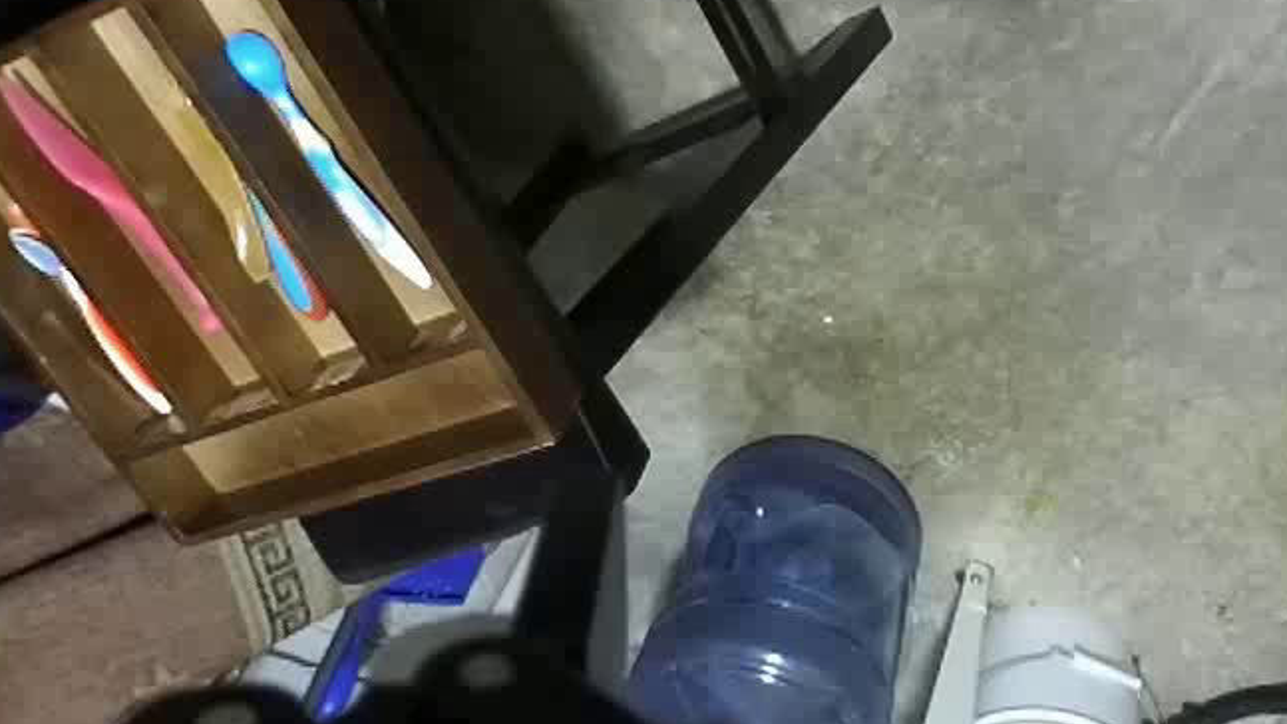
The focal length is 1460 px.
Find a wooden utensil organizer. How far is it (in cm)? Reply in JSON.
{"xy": [319, 408], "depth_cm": 86.2}
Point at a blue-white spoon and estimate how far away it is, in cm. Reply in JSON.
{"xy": [249, 50], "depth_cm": 74.5}
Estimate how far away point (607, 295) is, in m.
0.97
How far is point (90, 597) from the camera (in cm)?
147.0
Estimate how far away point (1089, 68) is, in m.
1.39
